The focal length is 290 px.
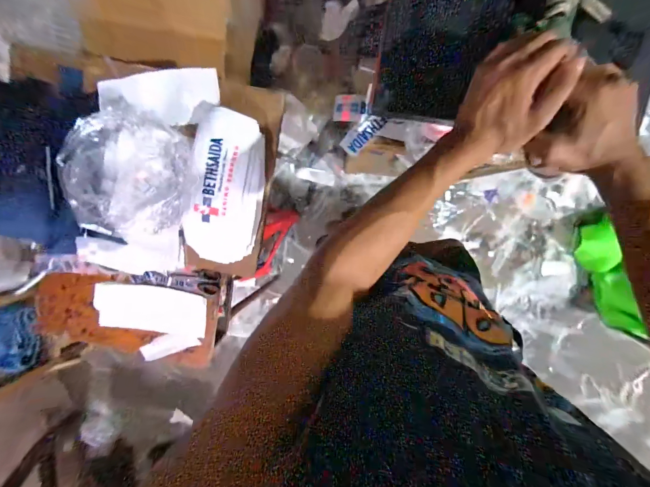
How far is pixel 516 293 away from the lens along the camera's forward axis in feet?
4.275

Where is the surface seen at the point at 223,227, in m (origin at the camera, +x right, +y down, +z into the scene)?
(-0.197, -0.032, 0.558)

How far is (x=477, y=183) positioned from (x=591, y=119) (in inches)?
41.20

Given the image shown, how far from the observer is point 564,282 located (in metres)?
1.294

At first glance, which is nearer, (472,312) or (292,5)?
(472,312)

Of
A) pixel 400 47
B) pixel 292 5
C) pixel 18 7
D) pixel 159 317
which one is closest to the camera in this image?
pixel 400 47

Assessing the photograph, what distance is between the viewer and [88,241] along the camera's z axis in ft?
1.852

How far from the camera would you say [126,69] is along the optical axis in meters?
0.617

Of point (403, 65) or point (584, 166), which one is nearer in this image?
point (584, 166)

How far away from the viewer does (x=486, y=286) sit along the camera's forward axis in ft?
4.265

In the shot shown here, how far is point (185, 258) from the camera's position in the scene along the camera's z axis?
643 mm

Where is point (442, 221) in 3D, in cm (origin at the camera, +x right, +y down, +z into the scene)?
(52.8, -9.7, 128.4)

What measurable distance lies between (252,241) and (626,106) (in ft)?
1.902

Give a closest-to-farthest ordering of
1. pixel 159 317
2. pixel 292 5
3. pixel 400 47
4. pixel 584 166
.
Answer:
pixel 584 166 < pixel 400 47 < pixel 159 317 < pixel 292 5

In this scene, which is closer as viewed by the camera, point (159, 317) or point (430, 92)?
point (430, 92)

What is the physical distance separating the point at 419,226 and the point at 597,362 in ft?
3.457

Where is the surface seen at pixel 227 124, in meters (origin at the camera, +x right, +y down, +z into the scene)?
(-0.181, -0.221, 0.530)

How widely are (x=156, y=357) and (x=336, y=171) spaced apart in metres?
0.950

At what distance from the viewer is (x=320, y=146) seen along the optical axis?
125.5 cm

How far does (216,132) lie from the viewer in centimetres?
52.8

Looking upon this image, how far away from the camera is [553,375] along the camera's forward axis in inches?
50.61

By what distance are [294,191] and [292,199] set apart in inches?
1.58

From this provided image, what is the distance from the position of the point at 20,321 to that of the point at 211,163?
2.865 feet
